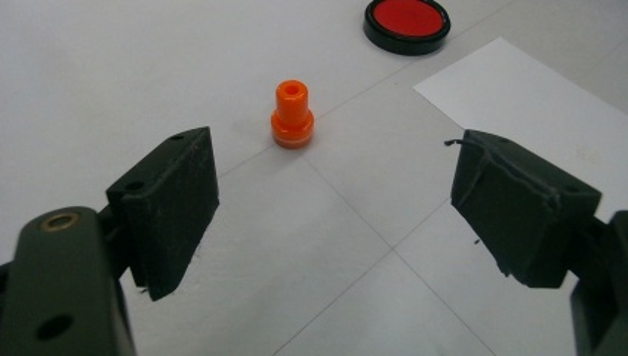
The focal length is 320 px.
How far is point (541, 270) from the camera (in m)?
0.074
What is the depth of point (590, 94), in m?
0.234
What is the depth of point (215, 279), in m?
0.152
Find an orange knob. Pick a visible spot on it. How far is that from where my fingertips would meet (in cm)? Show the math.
Where the fingertips would meet: at (328, 164), depth ≈ 10.8 cm
Orange knob: at (294, 117), depth ≈ 18.0 cm
Forward = object depth - fingertip depth = 18.0 - 10.8 = 7.2 cm
Right of the fingertips ≈ -1.6 cm
Down from the fingertips ≈ -2.9 cm
Total distance = √(forward² + right² + down²) = √(7.2² + (-1.6)² + (-2.9)²) = 7.9 cm
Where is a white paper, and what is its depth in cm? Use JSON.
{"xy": [504, 97], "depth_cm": 22.8}
